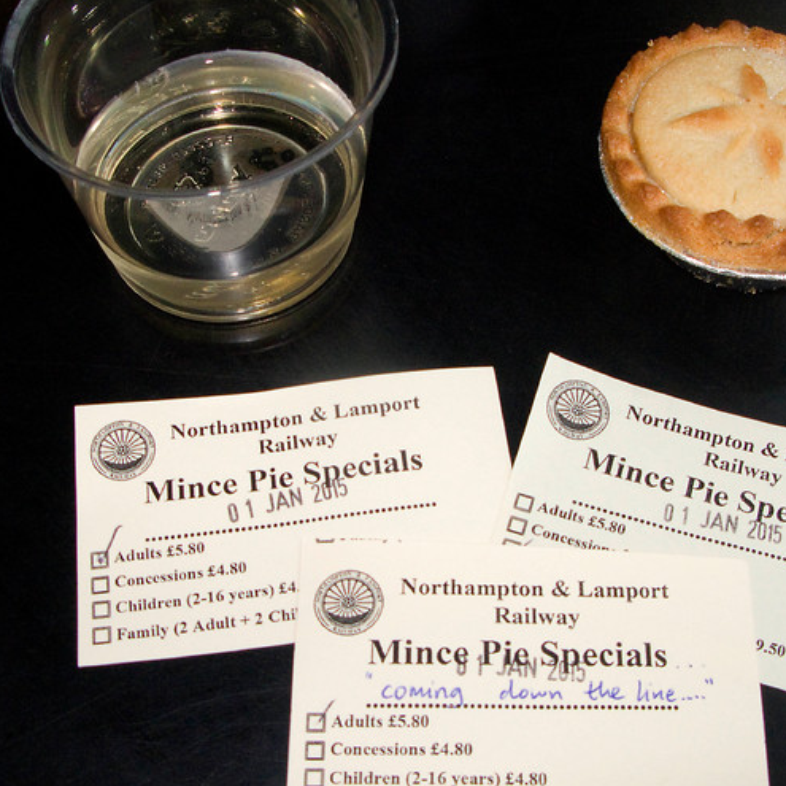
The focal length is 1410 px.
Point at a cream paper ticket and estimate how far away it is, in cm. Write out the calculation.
Pixel: (524, 693)
Edge pixels: (296, 674), (758, 712)
Size in the image = √((758 - 296)² + (712 - 674)²) = 464 px
True size ≈ 9.1 cm
Distance = focal length × true size / size in the image = 1410 × 9.1 / 464 = 27.7 cm
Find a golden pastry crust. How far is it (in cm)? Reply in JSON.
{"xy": [753, 151], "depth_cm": 30.6}
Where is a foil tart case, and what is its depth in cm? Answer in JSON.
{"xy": [767, 278], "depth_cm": 30.0}
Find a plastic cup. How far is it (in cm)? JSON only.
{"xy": [205, 102], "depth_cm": 32.2}
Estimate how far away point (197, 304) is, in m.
0.305
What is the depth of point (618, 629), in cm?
28.3
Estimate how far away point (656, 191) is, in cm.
30.4
